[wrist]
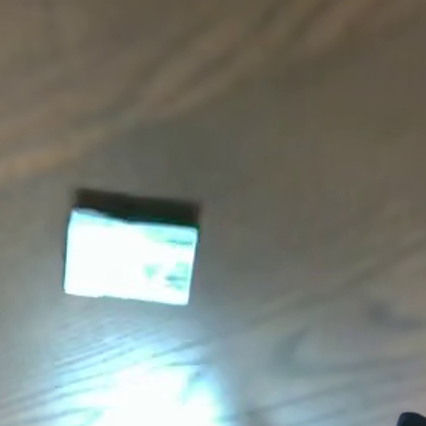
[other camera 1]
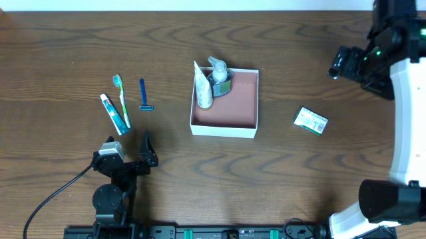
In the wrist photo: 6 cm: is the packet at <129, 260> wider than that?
yes
